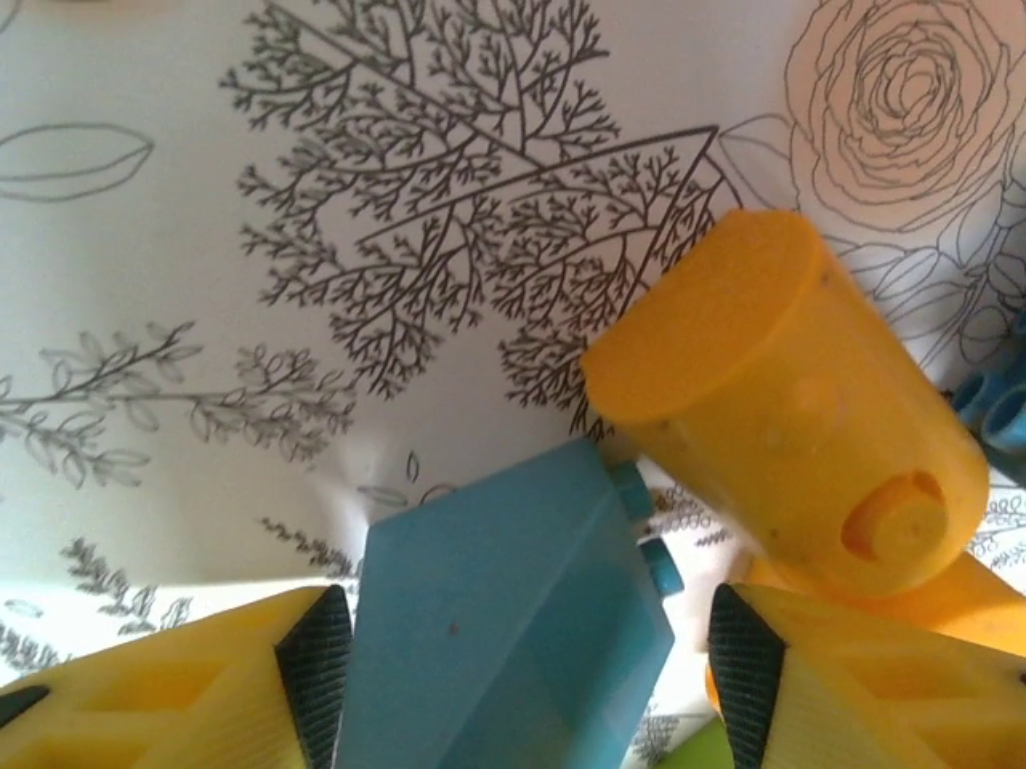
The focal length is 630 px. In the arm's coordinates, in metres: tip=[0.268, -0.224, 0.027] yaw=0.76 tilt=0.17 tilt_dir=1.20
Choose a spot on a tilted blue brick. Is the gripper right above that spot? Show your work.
Tilted blue brick: pixel (497, 641)
Where the gripper would land: (530, 613)
Error right in the image ≈ -0.007 m
Error up in the image ≈ 0.009 m, after correcting for the viewing angle (in raw pixels, the point is below the landing spot)
Image right, in the arm's axes = (cos(yaw), sin(yaw)) = (cos(0.76), sin(0.76)) = (0.725, 0.689)
Image up, in the arm's axes = (-sin(yaw), cos(yaw)) = (-0.689, 0.725)
Move = error right × image right + error up × image up = -0.007 × (0.725, 0.689) + 0.009 × (-0.689, 0.725) = (-0.011, 0.002) m
Target = tip + move = (0.268, -0.224) + (-0.011, 0.002) = (0.257, -0.222) m
Length of the move = √((-0.011)² + 0.002²) = 0.011 m
Lined up (within 0.02 m)? 0.011 < 0.02, so yes
